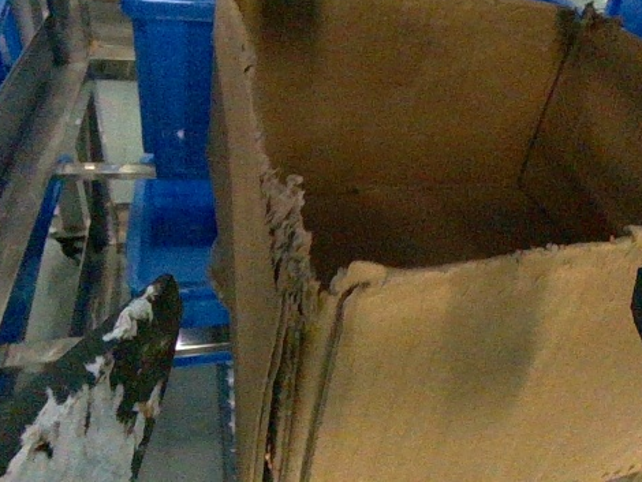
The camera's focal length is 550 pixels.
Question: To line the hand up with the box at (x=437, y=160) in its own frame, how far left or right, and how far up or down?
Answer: right: 6.1 cm, then down: 19.9 cm

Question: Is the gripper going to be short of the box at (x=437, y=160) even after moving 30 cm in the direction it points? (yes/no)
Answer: yes

